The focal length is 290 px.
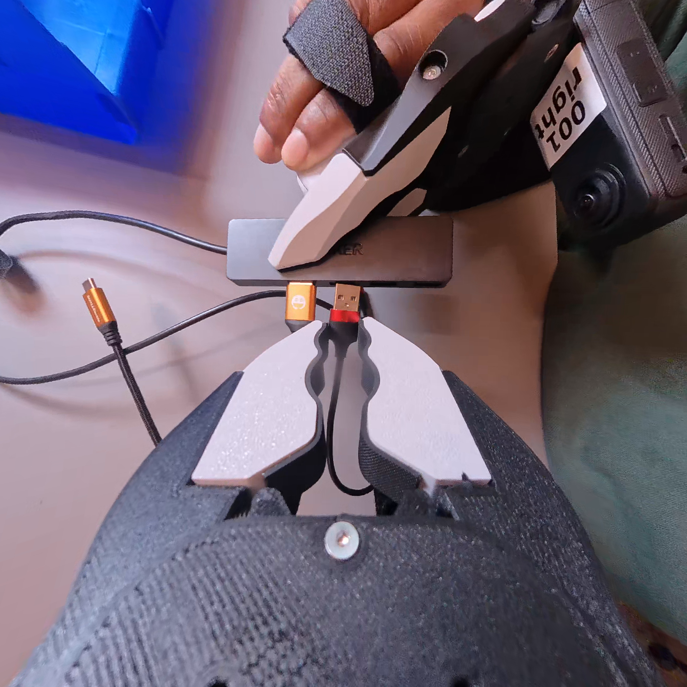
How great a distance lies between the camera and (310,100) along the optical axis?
11.3cm

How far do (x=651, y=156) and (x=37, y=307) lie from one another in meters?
0.334

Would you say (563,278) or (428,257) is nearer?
(428,257)

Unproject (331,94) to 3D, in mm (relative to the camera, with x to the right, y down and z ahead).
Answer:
(-5, -92, 107)

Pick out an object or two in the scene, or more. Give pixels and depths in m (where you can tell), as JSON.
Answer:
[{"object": "red-collared USB plug", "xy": [346, 302], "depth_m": 0.140}, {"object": "blue bin", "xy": [74, 55]}, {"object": "table", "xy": [74, 464], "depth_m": 0.190}, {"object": "orange plug", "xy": [300, 302], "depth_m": 0.136}, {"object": "hub", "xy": [390, 256], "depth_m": 0.134}]

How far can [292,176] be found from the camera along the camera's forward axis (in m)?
0.229

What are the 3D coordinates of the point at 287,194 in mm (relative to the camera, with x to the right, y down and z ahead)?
(-44, -117, 227)

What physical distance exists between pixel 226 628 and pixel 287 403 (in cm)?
4.8

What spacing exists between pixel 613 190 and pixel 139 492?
0.189 m

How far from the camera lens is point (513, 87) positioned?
0.116 metres

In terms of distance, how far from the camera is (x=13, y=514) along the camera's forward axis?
18.2 cm

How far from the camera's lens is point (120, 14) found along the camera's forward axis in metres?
0.164

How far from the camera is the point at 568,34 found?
4.44 inches

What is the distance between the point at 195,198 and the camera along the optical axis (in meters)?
0.215

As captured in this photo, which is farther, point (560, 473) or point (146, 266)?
point (560, 473)

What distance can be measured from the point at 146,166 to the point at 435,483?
0.894 feet

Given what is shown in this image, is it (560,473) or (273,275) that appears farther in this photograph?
(560,473)

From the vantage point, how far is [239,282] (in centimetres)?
14.3
